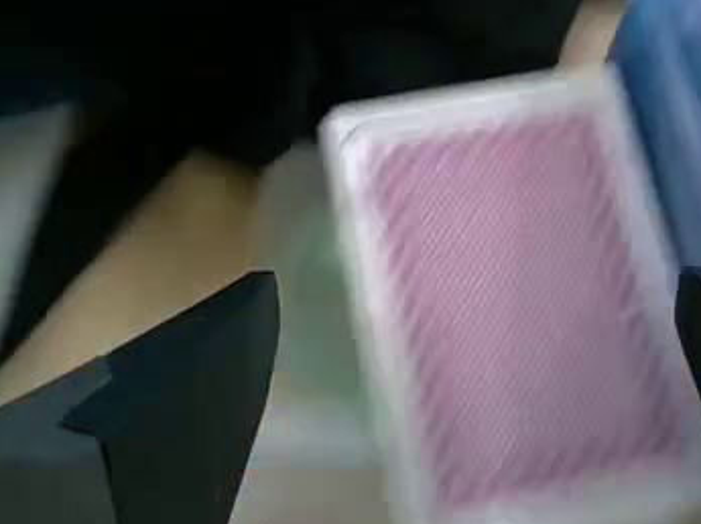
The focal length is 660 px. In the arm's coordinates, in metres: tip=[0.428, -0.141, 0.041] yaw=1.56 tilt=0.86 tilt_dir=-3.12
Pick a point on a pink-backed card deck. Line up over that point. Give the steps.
Pink-backed card deck: at (513, 307)
Spot straight below the gripper: (481, 331)
Gap right in the image: about 0.006 m
Gap up in the image: about 0.004 m
Image right, in the arm's axes = (cos(yaw), sin(yaw)) = (cos(1.56), sin(1.56)) = (0.011, 1.000)
Image up, in the arm's axes = (-sin(yaw), cos(yaw)) = (-1.000, 0.011)
Move = gap right * image right + gap up * image up = 0.006 * (0.011, 1.000) + 0.004 * (-1.000, 0.011) = (-0.004, 0.006) m
New position = tip + move = (0.428, -0.141) + (-0.004, 0.006) = (0.424, -0.135) m
Distance to move = sqrt((-0.004)^2 + 0.006^2) = 0.007 m
Lined up to begin with (within 0.02 m)? 0.007 < 0.02, so yes
